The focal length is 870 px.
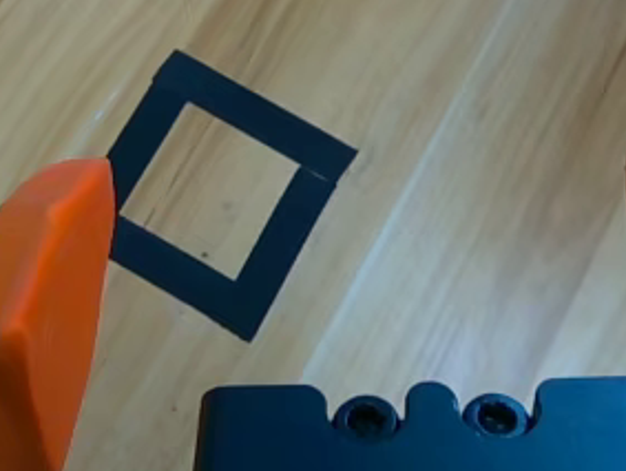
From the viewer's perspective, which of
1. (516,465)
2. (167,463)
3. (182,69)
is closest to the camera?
(516,465)

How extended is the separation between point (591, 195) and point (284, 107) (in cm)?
15.1

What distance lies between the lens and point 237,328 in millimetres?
399

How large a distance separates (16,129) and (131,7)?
8.1 centimetres

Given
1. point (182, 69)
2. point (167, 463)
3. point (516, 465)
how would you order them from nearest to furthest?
point (516, 465) → point (167, 463) → point (182, 69)

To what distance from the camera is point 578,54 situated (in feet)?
1.378

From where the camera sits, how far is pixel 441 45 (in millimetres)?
420

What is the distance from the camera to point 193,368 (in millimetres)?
396

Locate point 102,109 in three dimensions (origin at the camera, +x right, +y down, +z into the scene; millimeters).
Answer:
(-101, -61, 413)

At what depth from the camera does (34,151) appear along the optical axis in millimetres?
410

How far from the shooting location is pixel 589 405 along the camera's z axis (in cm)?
8.1

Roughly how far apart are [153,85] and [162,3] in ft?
0.140

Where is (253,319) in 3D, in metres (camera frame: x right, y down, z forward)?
(-0.027, 0.037, 0.399)

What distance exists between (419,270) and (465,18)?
12.7cm

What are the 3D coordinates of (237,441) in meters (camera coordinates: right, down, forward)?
(-0.007, 0.018, 0.079)

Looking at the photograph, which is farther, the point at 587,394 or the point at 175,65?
the point at 175,65

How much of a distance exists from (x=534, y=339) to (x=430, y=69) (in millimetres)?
135

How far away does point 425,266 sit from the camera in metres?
0.404

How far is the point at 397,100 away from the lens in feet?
1.364

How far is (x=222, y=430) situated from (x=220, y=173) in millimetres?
334

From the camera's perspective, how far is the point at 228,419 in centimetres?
8.1

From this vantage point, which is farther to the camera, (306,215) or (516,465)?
(306,215)

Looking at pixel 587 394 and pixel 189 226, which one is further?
pixel 189 226
